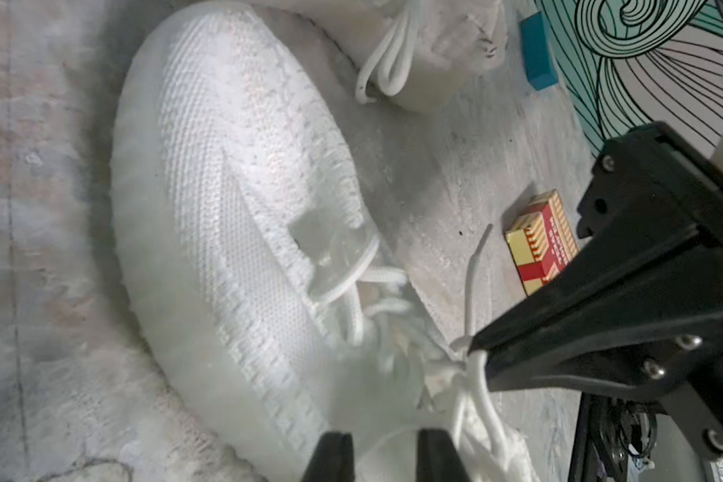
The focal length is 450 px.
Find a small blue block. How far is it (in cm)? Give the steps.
Position in the image: (537, 55)
Edge pixels: (530, 16), (544, 88)
Apparent size = √((544 - 530)² + (88 - 16)²) = 73 px
Real size ≈ 8.0 cm
Depth = focal length · real size / apparent size = 450 · 8.0 / 73 = 49.3 cm
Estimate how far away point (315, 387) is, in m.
0.139
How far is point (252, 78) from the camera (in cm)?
15.2
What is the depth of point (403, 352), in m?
0.146
